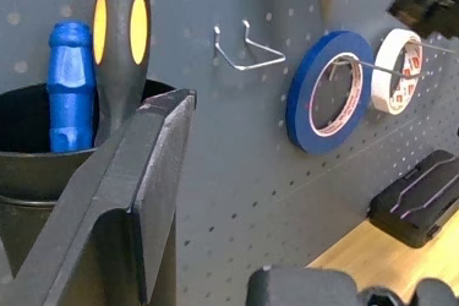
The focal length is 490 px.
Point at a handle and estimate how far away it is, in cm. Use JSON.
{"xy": [121, 16], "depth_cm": 21.8}
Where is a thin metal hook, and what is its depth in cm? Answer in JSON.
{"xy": [282, 58], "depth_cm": 36.8}
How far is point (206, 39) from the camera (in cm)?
30.9
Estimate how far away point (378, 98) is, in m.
0.476
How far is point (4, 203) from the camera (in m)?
0.189
